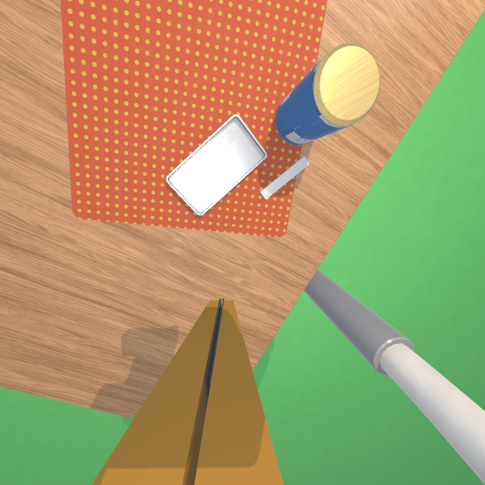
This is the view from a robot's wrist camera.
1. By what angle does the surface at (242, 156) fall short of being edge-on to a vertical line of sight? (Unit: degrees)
90
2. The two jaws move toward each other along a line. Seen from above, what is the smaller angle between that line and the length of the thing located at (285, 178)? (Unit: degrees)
39
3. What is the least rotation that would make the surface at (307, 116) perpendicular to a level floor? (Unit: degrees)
0
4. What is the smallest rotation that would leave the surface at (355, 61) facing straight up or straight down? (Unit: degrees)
0
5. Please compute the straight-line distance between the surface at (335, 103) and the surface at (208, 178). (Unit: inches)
7.0
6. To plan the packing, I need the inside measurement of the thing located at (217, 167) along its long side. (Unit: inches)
4.9
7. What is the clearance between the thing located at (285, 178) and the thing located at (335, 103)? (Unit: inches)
0.6
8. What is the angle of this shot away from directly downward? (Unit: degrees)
17
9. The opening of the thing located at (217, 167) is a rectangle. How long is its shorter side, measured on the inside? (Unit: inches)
2.5
